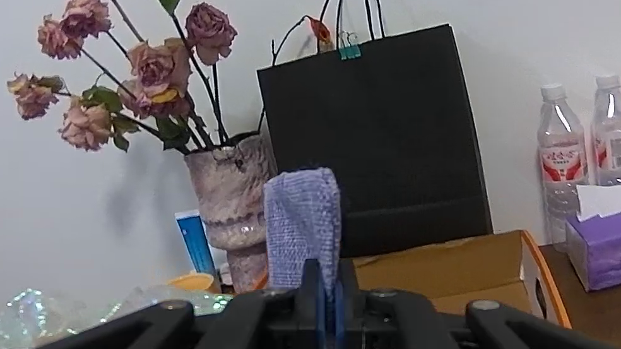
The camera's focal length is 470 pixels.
[request] To pick up the black paper bag, how wide is it across? Reply in plain English.
[reply] Close to 9.9 inches.
[request] the depth at the small bottle located at (559, 134)? Reply in plain English.
[reply] It's roughly 21.4 inches from the lens.
